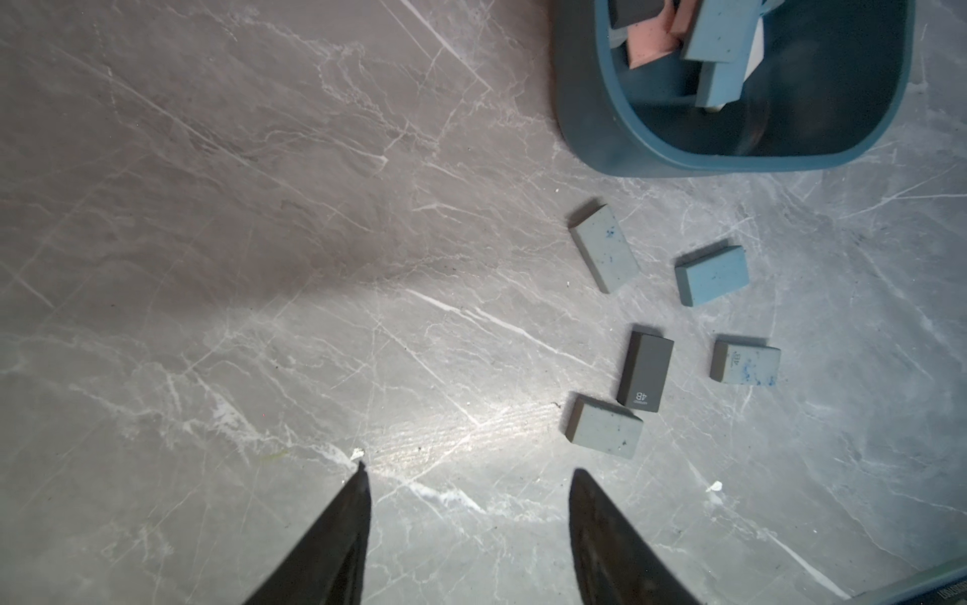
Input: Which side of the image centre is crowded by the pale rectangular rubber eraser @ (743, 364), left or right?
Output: right
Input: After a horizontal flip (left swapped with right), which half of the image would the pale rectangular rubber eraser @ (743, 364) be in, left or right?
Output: left
